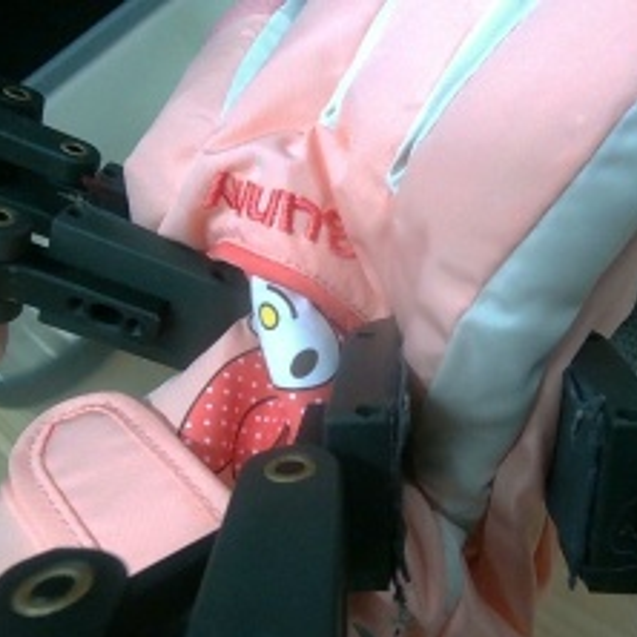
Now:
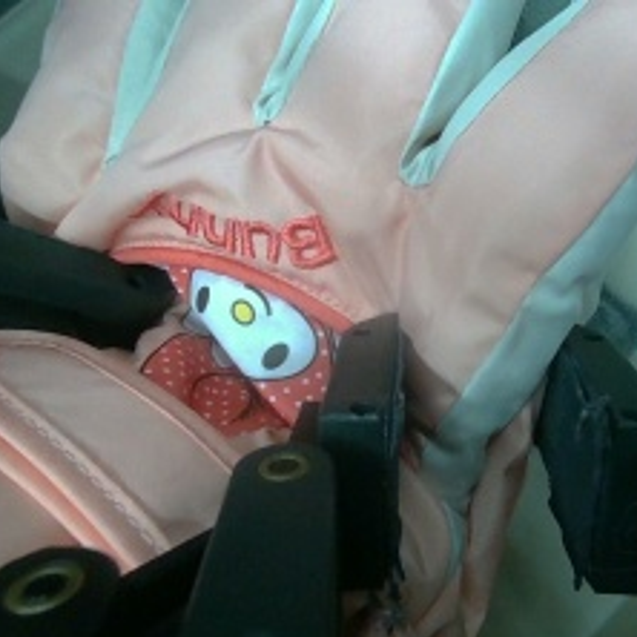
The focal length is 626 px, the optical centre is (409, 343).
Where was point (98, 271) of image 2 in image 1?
moved
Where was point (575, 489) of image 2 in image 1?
on the gripper
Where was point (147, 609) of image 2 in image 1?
on the gripper
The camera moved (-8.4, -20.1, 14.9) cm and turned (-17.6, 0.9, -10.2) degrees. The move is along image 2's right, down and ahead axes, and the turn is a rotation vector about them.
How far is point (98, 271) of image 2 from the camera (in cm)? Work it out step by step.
Same point in image 1: it moved, so can't triangulate
Estimated depth ≈ 9.3 cm
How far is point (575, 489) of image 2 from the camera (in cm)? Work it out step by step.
Same point in image 1: it moves with the camera, so can't triangulate
Estimated depth ≈ 8.4 cm
